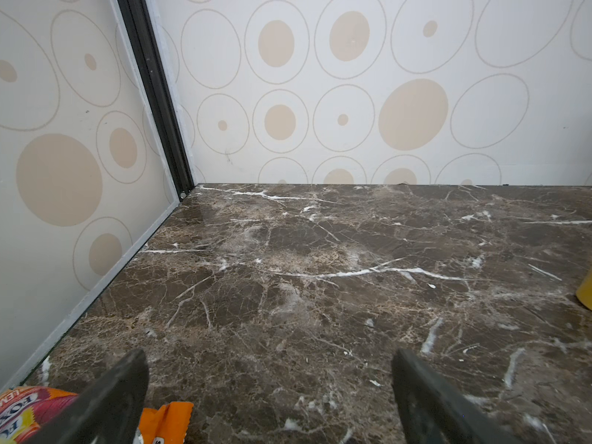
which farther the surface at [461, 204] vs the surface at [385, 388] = surface at [461, 204]
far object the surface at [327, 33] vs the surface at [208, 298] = surface at [327, 33]
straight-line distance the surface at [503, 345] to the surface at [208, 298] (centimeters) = 26.6
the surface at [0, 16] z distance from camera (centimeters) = 21.0
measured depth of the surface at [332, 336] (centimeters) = 22.6
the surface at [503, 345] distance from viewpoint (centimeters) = 22.2
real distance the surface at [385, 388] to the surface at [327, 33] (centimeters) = 42.9
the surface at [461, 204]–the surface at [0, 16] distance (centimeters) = 57.9
